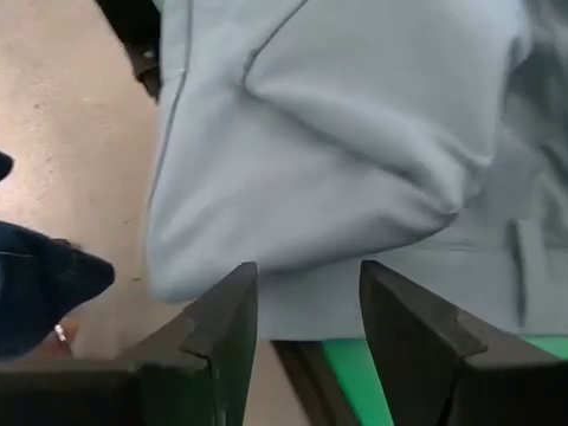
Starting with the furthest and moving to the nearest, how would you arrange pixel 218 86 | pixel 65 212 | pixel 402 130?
pixel 65 212
pixel 218 86
pixel 402 130

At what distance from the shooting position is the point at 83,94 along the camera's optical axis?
1173mm

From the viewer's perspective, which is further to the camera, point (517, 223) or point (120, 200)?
point (120, 200)

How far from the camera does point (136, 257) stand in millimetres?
1029

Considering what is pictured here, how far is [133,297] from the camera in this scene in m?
1.00

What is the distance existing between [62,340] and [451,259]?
2.948 feet

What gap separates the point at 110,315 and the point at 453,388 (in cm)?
106.5

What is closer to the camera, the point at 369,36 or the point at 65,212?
the point at 369,36

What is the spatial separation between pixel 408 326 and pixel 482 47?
0.09 m

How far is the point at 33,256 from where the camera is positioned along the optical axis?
468mm

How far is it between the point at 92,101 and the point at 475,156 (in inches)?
50.15

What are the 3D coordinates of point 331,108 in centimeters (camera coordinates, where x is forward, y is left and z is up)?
(11.7, -1.4, 3.2)

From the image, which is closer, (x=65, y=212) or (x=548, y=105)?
(x=548, y=105)

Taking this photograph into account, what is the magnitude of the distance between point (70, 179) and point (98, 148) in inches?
4.67

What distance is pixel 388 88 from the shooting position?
4.57 inches

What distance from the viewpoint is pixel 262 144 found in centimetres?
13.1

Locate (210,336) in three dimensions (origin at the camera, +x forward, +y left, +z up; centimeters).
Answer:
(6.2, 1.2, -2.0)

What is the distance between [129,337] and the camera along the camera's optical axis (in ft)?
3.19

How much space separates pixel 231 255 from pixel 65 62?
4.500ft

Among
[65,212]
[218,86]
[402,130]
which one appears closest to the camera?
[402,130]

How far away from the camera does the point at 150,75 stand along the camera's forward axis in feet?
0.70

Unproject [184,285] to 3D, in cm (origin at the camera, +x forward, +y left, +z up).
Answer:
(12.6, 3.3, -2.4)

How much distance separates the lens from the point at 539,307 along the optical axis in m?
0.16
